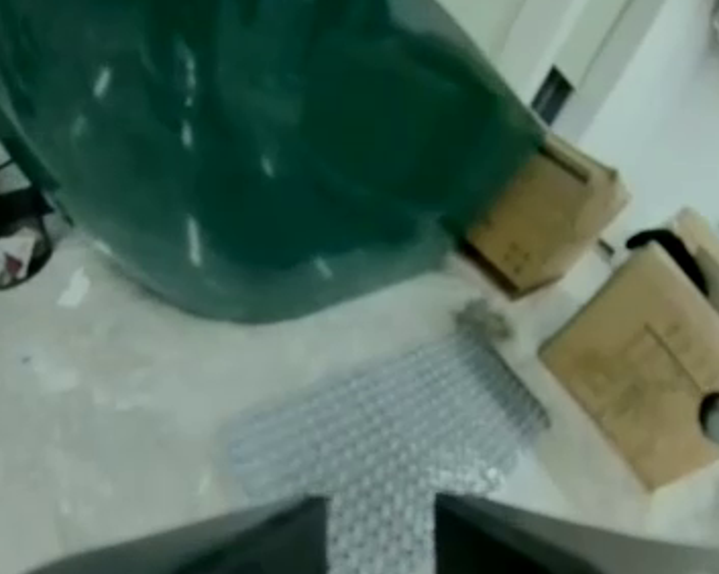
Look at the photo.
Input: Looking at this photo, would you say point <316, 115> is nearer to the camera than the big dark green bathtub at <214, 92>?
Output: No
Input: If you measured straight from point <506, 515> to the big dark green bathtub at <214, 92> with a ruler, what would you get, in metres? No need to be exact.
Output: 0.33
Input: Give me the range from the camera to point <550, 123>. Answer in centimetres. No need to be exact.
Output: 178
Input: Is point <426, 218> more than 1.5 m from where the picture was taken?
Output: No
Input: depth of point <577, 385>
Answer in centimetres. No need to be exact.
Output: 70
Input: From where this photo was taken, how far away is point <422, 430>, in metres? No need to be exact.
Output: 0.50
